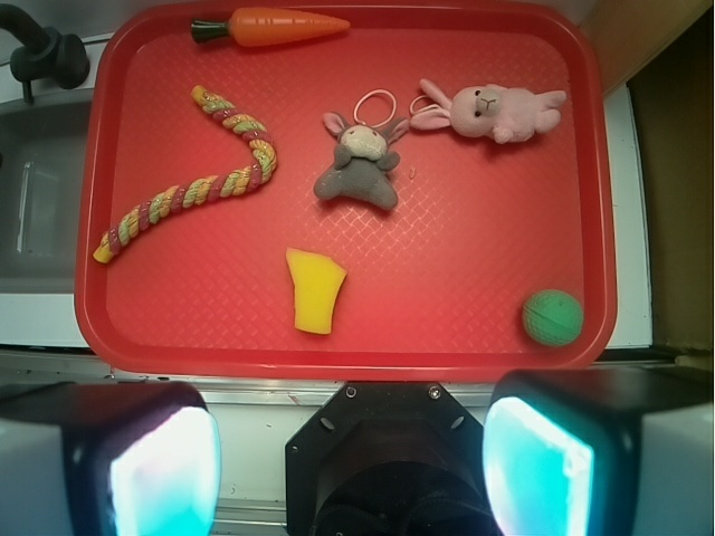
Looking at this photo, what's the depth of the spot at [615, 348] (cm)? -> Roughly 27.8 cm.
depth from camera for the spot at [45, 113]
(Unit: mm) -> Approximately 304 mm.
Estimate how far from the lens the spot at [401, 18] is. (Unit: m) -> The spot at [401, 18] sits about 0.292 m away.
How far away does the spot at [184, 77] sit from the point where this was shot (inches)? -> Roughly 11.8 in.
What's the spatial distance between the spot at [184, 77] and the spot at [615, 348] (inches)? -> That's roughly 16.3 in.
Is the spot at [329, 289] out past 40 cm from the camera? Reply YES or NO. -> NO
